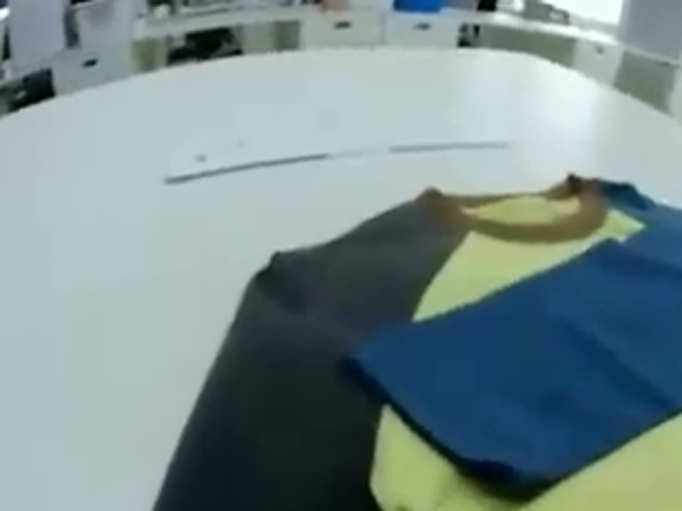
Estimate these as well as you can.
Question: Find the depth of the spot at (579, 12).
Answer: 4.349 meters.

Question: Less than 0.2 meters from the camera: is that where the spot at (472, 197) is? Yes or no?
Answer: No.

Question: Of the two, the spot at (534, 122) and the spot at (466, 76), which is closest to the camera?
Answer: The spot at (534, 122).

